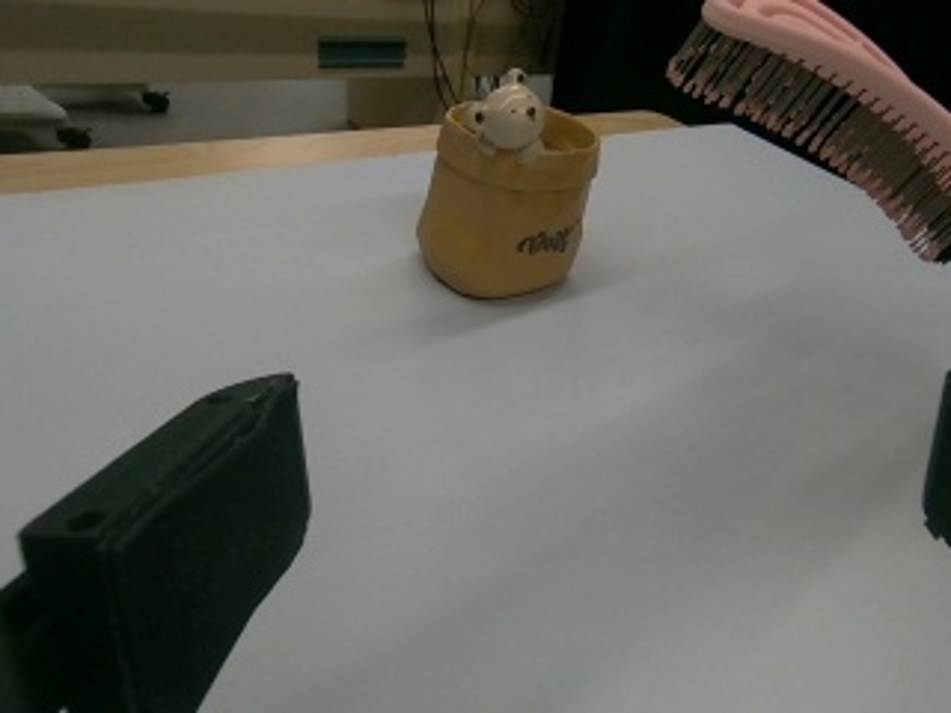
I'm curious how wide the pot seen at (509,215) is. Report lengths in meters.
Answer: 0.074m
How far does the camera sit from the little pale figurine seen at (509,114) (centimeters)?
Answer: 26.4cm
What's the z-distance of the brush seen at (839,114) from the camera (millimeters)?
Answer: 196mm
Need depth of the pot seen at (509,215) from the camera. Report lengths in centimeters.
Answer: 29.7cm
